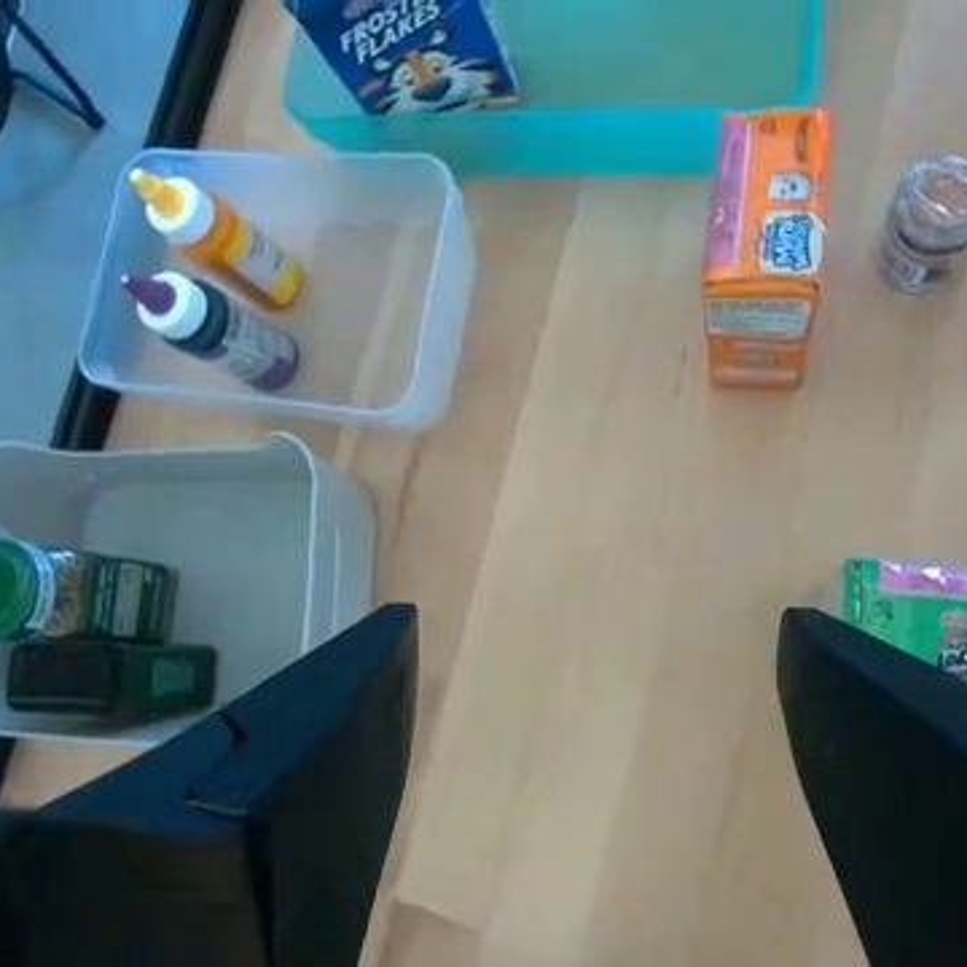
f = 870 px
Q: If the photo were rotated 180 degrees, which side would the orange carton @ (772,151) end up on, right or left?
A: left
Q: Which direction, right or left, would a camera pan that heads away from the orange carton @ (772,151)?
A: left
